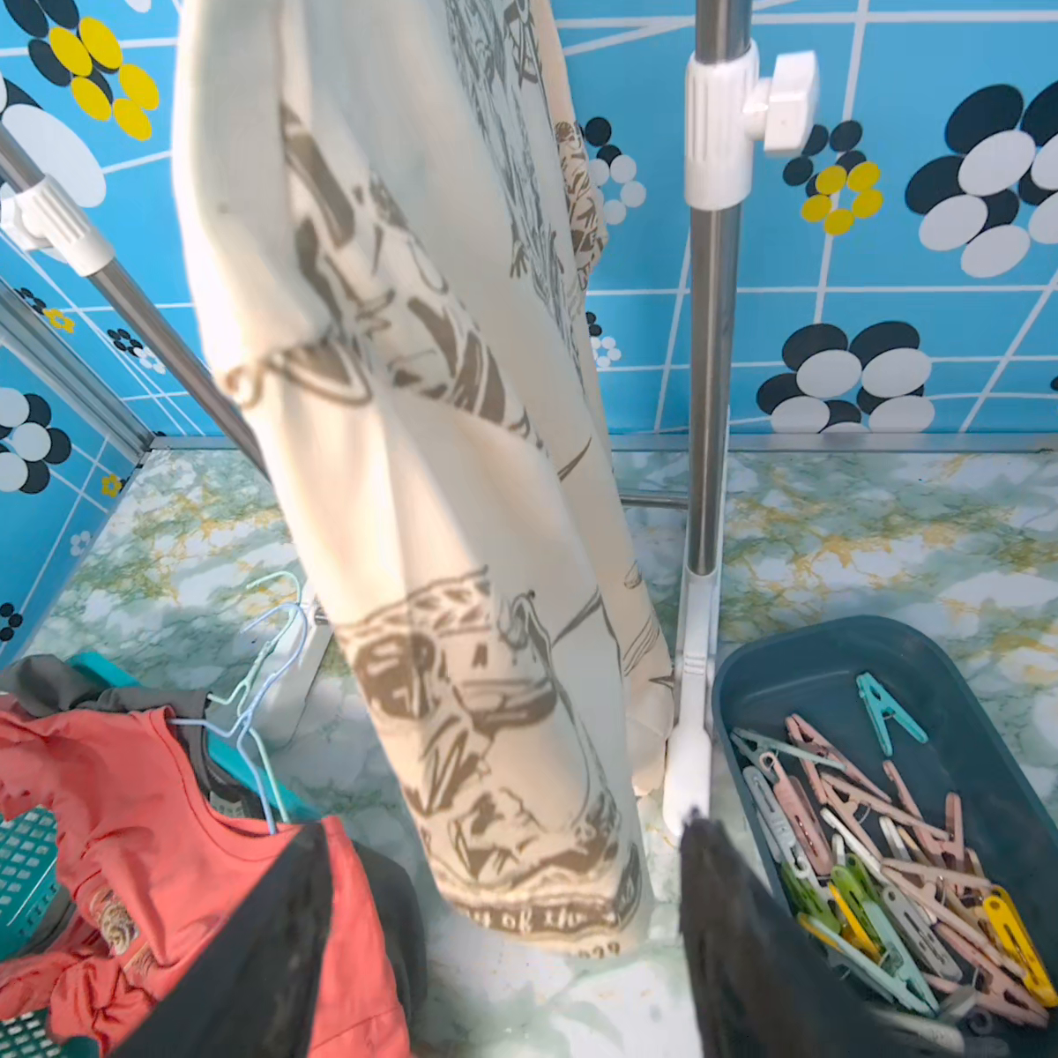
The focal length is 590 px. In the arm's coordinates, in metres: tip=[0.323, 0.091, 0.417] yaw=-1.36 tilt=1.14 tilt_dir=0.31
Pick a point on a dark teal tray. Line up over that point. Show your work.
Dark teal tray: at (984, 759)
Where the gripper would land: (617, 975)
Offset right in the image ≈ 0.249 m
Offset up in the image ≈ 0.103 m
Image right, in the arm's axes = (cos(yaw), sin(yaw)) = (cos(-1.36), sin(-1.36)) = (0.209, -0.978)
Image up, in the arm's axes = (-sin(yaw), cos(yaw)) = (0.978, 0.209)
Move = offset right × image right + offset up × image up = 0.249 × (0.209, -0.978) + 0.103 × (0.978, 0.209) = (0.153, -0.222) m
New position = tip + move = (0.323, 0.091) + (0.153, -0.222) = (0.476, -0.131) m
Length of the move = √(0.153² + (-0.222)²) = 0.270 m
Lined up before moving (within 0.02 m)? 0.270 ≥ 0.02, so no
